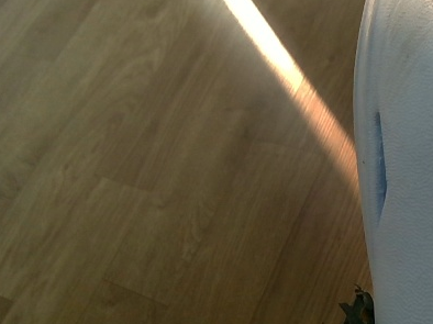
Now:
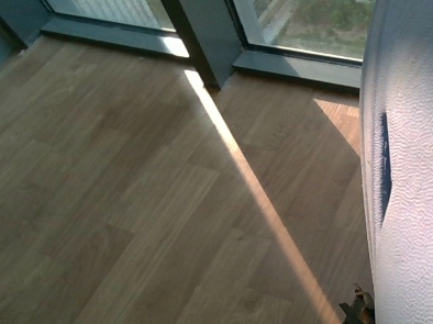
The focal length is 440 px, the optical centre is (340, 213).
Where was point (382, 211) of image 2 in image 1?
moved
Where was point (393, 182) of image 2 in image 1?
moved
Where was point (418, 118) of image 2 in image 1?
moved
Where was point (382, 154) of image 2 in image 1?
moved
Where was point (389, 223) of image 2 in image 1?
moved
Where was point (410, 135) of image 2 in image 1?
moved
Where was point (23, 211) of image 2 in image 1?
out of view
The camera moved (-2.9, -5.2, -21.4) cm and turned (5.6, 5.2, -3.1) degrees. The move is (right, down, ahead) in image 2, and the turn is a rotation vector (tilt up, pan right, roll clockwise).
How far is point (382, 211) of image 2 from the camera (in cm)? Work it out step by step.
In image 1: it moved, so can't triangulate
Depth by eye ~ 8.0 cm
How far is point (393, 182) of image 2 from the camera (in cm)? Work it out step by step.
In image 1: it moved, so can't triangulate
Depth by eye ~ 7.8 cm
